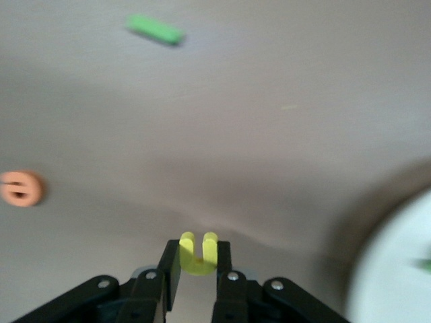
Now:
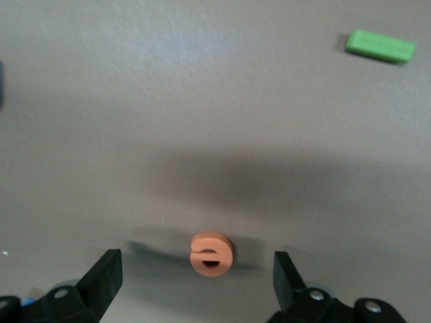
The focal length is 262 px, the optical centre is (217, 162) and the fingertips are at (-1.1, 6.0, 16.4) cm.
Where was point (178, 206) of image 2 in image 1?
out of view
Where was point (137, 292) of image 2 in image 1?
out of view
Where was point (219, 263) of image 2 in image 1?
[28, 195]
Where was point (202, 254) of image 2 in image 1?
[12, 185]
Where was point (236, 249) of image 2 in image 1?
[46, 186]
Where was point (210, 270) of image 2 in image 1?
[19, 200]
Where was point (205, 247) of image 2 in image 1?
[15, 180]
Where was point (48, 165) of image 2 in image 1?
out of view
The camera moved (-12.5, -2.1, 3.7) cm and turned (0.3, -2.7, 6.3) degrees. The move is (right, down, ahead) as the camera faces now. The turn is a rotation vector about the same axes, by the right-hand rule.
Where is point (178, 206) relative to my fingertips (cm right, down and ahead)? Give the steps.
Match in image 1: out of view, so can't triangulate
Depth by eye ≈ 15.5 cm
Right of the camera = (x - centre x) · depth / focal length = (178 - 217) · 15.5 / 262 = -2.3 cm
Down from the camera = (y - centre y) · depth / focal length = (206 - 162) · 15.5 / 262 = 2.6 cm
Offset = (right, down, depth) - fingertips = (-2.3, 2.6, 15.5) - (-1.1, 6.0, 16.4) = (-1.2, -3.4, -0.9) cm
If I closed now, would that point be between the fingertips? no
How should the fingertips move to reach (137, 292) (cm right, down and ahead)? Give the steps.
Match in image 1: out of view, so can't triangulate
Depth by eye ≈ 16.7 cm
Right of the camera ≈ -5.2 cm
Down from the camera ≈ 8.4 cm
Offset = (right, down, depth) - fingertips = (-5.2, 8.4, 16.7) - (-1.1, 6.0, 16.4) = (-4.1, 2.4, 0.3) cm
If I closed now, would that point be between the fingertips? no
